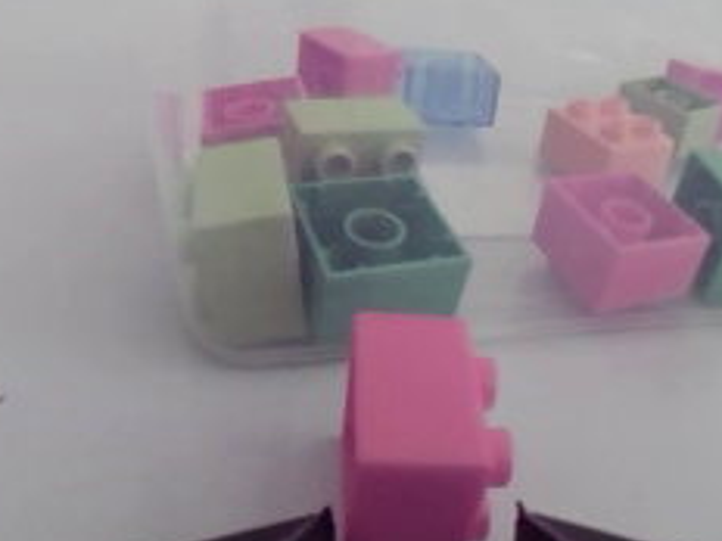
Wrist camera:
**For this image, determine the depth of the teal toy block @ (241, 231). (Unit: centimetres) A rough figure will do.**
I'd say 13 centimetres.

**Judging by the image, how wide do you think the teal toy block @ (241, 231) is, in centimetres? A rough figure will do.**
My estimate is 2 centimetres.

